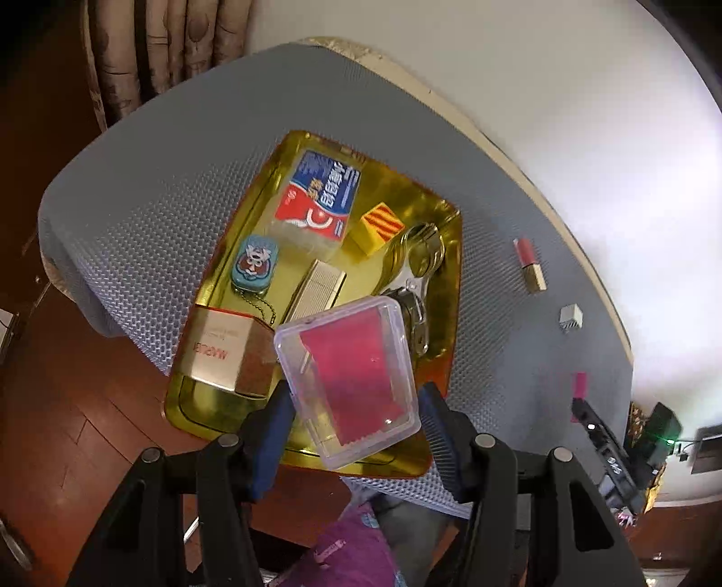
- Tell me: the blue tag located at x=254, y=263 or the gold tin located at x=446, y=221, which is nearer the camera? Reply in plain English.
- From the camera's viewpoint, the closer of the blue tag located at x=254, y=263 and the gold tin located at x=446, y=221 is the blue tag.
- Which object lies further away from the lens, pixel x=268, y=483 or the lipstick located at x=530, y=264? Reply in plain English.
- Of pixel x=268, y=483 and the lipstick located at x=530, y=264, the more distant from the viewpoint is the lipstick located at x=530, y=264.
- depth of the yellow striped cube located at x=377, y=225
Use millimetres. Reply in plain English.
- The scene depth at the yellow striped cube located at x=377, y=225 is 221 millimeters.
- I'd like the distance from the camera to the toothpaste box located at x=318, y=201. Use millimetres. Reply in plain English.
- The toothpaste box located at x=318, y=201 is at a depth of 199 millimeters.
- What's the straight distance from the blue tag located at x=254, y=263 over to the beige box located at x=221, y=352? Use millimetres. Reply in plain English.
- The actual distance between the blue tag located at x=254, y=263 and the beige box located at x=221, y=352 is close to 76 millimeters.
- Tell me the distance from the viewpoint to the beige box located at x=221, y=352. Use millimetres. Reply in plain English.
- Relative to the camera, the beige box located at x=221, y=352 sits at a depth of 133 millimeters.
